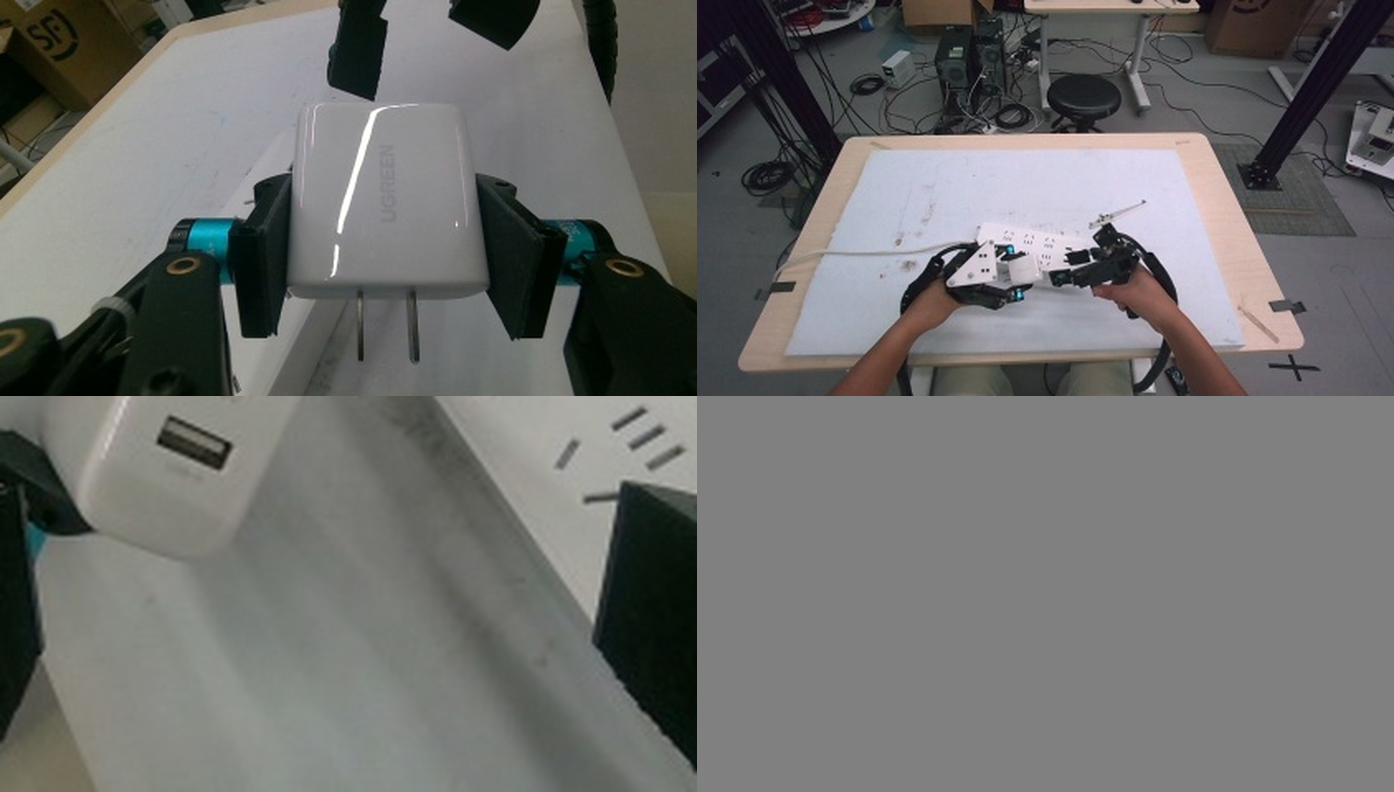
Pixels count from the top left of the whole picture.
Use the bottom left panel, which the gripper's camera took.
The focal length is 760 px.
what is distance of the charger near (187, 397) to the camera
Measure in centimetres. That's 11.6 cm.
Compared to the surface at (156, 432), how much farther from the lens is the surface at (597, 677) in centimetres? 6.5 cm, approximately.
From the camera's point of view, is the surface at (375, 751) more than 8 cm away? Yep
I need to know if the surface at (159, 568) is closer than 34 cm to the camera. Yep
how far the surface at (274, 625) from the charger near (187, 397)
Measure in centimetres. I get 11.5 cm.
